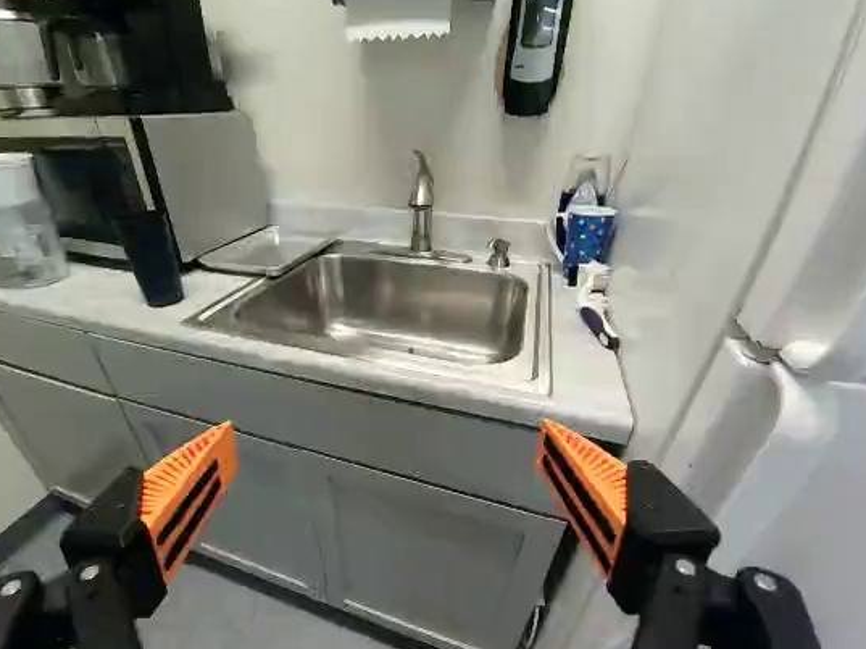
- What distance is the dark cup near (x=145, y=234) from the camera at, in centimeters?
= 67.4
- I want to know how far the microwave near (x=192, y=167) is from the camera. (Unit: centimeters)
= 84.6
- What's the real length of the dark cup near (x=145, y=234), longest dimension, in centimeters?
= 17.1
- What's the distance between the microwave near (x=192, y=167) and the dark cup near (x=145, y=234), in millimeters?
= 264
